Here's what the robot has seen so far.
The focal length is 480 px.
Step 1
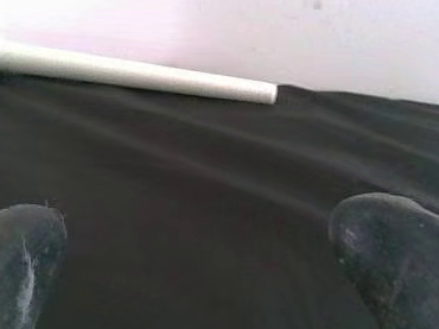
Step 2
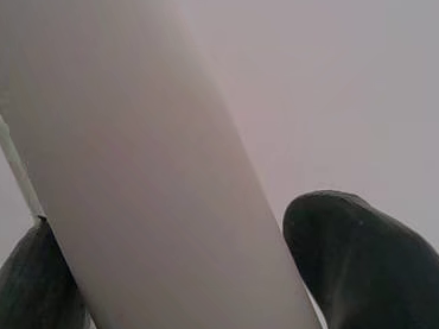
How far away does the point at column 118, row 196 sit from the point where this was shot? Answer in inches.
About 2.6 in

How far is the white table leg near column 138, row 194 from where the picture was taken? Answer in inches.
About 2.6 in

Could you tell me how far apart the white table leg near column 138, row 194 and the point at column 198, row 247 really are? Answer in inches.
About 0.4 in

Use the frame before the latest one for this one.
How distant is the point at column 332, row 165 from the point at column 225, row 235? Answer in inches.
About 7.2 in

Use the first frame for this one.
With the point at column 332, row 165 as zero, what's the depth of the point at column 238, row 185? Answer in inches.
About -2.7 in

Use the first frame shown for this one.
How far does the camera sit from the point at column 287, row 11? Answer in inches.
About 24.9 in

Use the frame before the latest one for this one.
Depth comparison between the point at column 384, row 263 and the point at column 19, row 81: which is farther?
The point at column 19, row 81

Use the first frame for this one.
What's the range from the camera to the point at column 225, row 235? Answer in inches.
About 12.5 in

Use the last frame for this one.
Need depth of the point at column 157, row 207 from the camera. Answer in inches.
About 2.6 in

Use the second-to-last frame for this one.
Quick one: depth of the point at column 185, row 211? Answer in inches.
About 13.3 in

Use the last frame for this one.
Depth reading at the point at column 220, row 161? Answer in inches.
About 2.9 in

